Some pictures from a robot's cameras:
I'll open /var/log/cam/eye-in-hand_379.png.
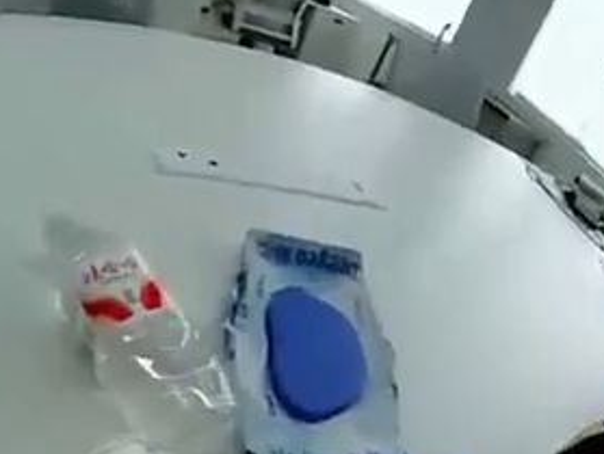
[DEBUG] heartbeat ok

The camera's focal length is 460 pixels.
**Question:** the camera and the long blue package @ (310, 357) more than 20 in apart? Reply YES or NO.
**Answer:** NO

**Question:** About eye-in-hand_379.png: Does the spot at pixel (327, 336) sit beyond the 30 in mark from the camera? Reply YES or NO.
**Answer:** NO

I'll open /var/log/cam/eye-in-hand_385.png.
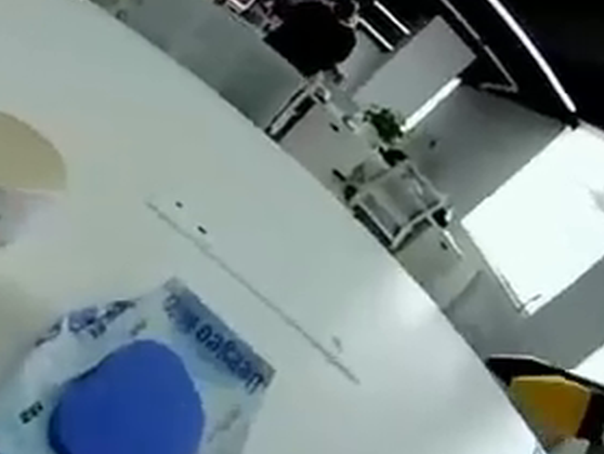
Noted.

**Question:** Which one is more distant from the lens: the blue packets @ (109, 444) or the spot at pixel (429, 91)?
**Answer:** the spot at pixel (429, 91)

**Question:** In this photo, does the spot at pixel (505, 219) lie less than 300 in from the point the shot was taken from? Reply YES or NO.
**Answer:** YES

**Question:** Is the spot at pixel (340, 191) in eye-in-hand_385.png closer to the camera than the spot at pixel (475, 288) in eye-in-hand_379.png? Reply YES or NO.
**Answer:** NO

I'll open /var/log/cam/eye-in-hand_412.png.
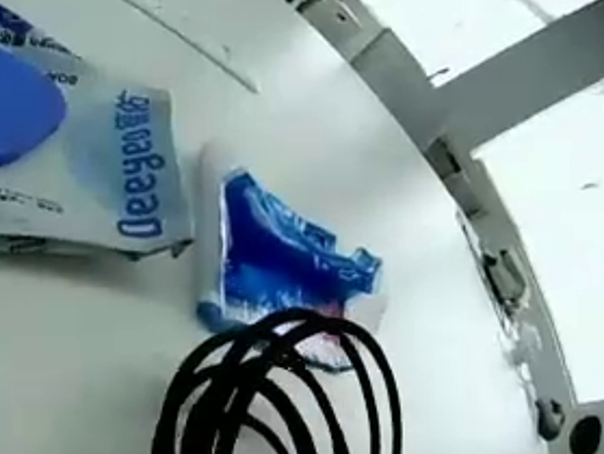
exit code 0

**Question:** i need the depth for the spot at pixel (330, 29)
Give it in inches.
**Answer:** 120.4 in

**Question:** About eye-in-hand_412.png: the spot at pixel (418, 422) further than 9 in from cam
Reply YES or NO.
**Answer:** YES

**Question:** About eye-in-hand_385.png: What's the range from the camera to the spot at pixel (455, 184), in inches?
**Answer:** 190.3 in

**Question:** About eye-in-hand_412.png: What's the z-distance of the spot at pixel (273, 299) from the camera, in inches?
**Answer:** 8.9 in

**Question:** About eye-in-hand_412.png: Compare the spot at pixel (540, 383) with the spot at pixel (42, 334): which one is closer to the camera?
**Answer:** the spot at pixel (42, 334)

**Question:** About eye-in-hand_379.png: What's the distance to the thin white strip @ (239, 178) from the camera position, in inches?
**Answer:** 18.6 in

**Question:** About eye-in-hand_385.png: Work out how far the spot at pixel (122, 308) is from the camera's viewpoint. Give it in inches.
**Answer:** 10.4 in

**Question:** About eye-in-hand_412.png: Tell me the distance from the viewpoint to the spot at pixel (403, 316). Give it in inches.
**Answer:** 16.3 in

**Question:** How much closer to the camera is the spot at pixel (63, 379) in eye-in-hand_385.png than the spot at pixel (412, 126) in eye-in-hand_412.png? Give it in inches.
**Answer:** 50.8 in

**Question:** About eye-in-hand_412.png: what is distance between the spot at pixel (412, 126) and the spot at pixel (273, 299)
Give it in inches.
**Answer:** 54.0 in

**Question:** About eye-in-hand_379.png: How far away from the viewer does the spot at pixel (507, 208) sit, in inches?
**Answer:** 34.8 in

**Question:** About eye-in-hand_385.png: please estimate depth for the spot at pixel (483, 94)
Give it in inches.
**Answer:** 230.1 in

